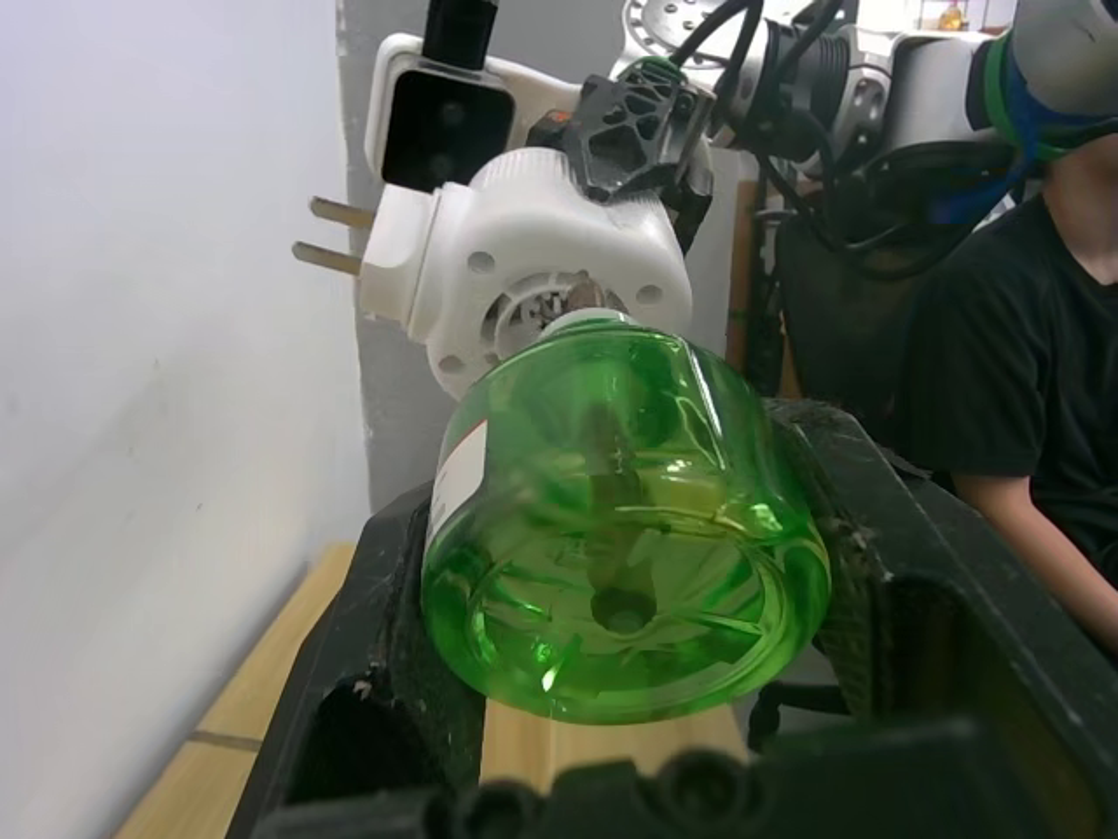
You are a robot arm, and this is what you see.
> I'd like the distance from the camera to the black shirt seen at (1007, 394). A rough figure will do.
about 33 inches
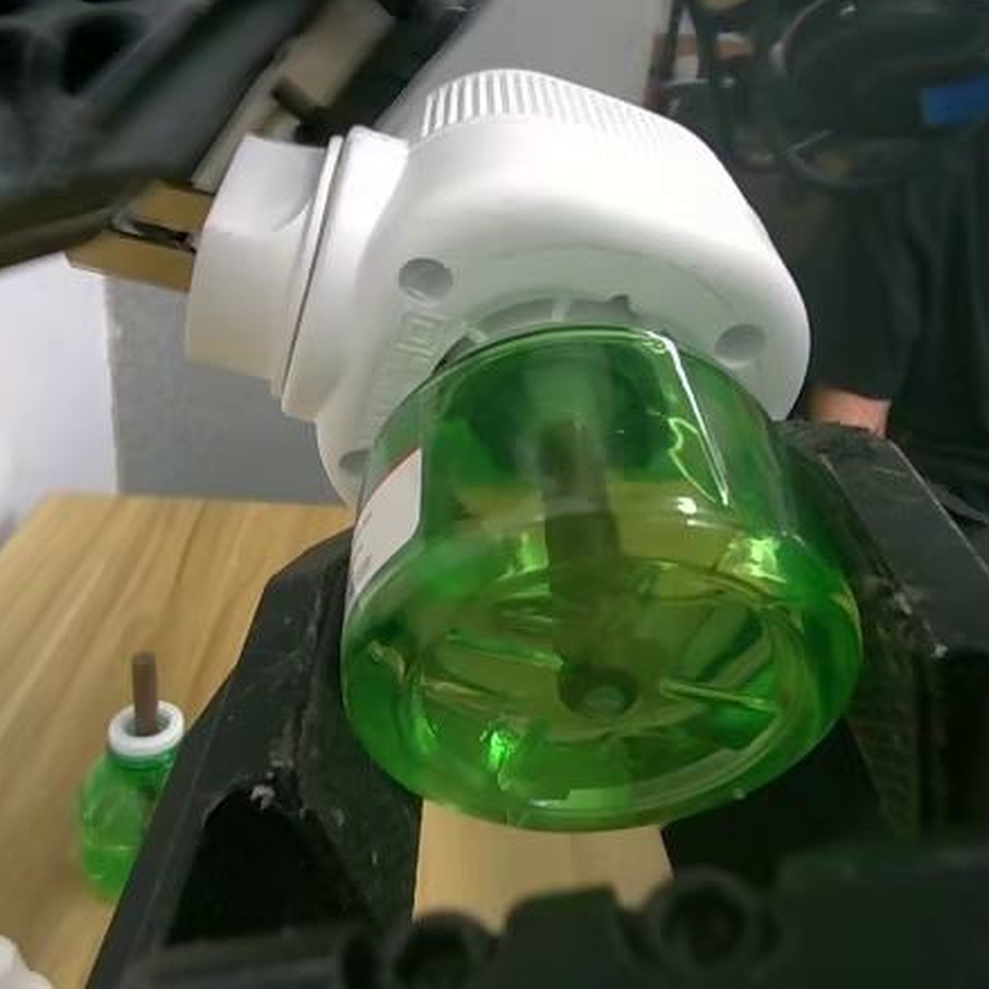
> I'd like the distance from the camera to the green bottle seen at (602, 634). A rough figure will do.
about 3 inches
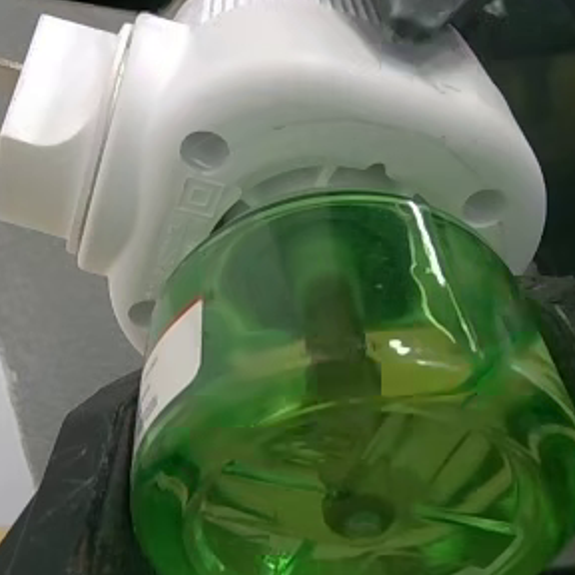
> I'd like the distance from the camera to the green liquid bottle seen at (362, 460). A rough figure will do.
about 3 inches
